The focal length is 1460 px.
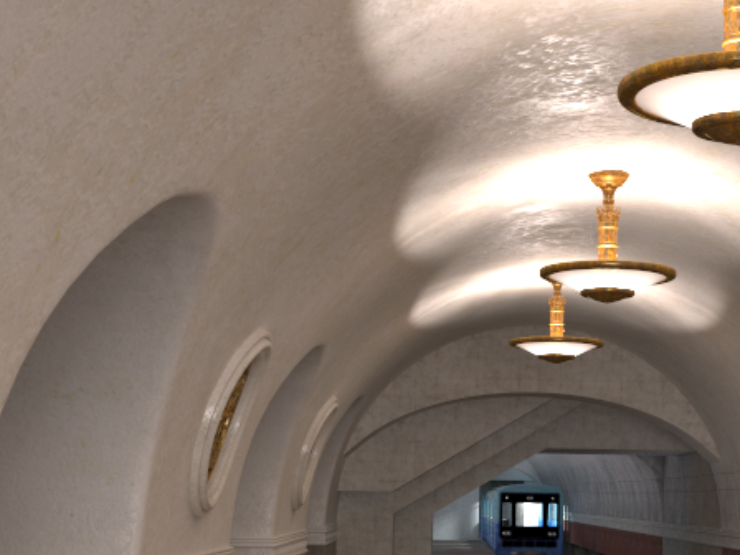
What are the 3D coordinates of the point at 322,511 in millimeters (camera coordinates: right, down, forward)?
(-620, 3092, 19418)

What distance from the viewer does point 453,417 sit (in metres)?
21.0

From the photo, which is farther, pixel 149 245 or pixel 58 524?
pixel 58 524

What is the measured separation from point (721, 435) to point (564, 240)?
6.80 meters

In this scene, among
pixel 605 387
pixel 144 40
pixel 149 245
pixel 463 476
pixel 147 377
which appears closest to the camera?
pixel 144 40

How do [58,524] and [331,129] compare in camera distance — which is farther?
[58,524]

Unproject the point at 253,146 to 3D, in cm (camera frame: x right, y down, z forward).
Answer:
(-48, -55, 636)

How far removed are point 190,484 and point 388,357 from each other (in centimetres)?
863

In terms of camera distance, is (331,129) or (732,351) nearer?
(331,129)

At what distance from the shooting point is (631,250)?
13.7 m

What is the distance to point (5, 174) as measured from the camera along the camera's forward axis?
14.0 ft

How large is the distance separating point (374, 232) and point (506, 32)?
10.3 feet

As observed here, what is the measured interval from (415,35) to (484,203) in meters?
4.69

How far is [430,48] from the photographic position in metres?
6.84

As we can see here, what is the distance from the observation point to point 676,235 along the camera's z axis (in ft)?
41.2

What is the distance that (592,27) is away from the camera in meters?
7.33

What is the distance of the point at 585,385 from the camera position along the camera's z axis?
20038mm

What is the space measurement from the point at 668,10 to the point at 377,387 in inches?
484

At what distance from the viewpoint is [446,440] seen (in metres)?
20.9

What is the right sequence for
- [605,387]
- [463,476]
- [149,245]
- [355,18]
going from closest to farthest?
[355,18] → [149,245] → [605,387] → [463,476]

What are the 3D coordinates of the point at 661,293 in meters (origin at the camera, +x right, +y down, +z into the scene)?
(3.08, 0.16, 15.33)

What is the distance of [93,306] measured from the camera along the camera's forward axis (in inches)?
287

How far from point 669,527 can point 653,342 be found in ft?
25.5
